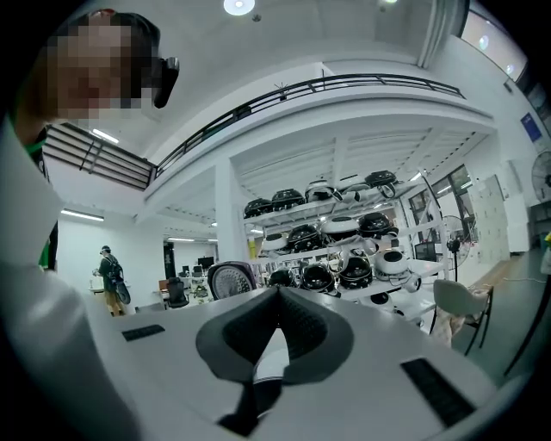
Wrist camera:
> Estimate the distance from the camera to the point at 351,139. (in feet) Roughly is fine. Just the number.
5
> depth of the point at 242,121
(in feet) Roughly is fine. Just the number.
4
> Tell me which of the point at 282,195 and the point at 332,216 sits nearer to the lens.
point at 282,195
